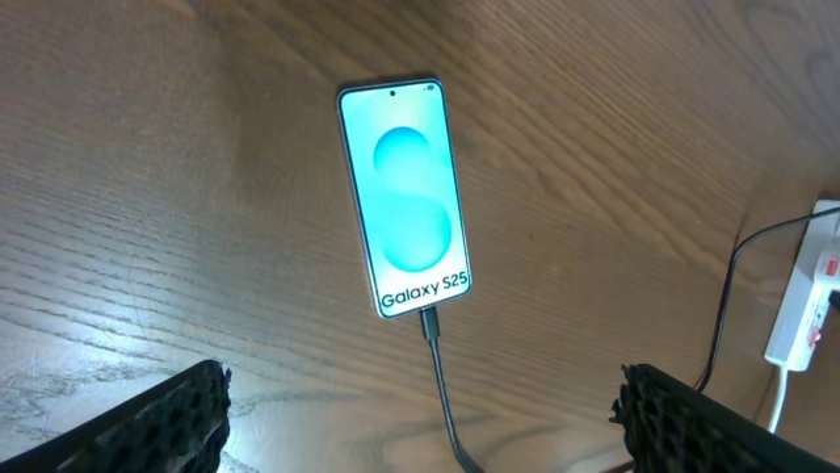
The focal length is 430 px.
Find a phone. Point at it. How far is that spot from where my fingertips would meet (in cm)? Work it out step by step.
Where the fingertips would meet: pixel (419, 388), depth ≈ 9.5 cm
Phone: pixel (395, 125), depth ≈ 26.2 cm
Ahead = object depth - fingertip depth = 26.2 - 9.5 = 16.7 cm
Right of the fingertips ≈ -1.6 cm
Down from the fingertips ≈ -10.3 cm
Straight-line distance = √(ahead² + right² + down²) = √(16.7² + (-1.6)² + (-10.3)²) = 19.7 cm
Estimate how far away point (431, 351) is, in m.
0.30
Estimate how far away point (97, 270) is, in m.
0.21
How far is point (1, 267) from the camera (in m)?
0.20
